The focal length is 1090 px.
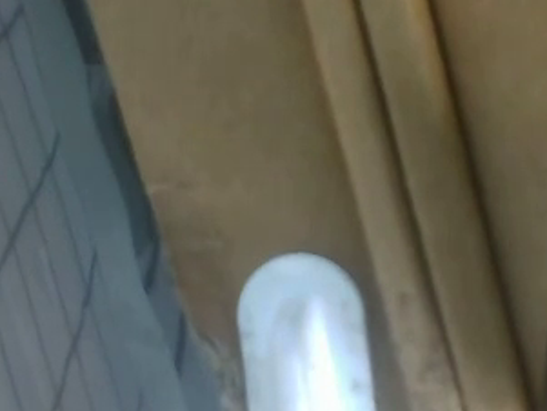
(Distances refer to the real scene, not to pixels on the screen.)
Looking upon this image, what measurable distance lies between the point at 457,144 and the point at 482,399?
0.104 feet

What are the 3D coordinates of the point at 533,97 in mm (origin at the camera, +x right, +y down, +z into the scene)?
(29, -12, 125)

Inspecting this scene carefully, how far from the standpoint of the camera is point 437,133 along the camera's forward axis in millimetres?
128

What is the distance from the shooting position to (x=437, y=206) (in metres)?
0.130

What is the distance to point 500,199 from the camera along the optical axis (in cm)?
13.0

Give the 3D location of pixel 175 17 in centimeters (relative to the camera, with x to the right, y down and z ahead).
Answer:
(-1.2, -2.3, 13.0)

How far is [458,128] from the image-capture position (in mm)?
128

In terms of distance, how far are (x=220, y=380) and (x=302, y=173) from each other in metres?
0.030

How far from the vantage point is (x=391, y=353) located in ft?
0.450

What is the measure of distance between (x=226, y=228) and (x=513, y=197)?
0.115 feet

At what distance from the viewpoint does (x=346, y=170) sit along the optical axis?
0.131 m

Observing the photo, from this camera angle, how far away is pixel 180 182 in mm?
137

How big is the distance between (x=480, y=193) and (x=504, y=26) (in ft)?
0.065

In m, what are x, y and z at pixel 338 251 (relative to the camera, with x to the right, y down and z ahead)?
(0.008, 0.006, 0.135)

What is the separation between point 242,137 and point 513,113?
1.25 inches

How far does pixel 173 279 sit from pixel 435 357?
0.112 feet

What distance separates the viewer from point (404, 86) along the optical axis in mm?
127

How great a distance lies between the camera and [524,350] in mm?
134
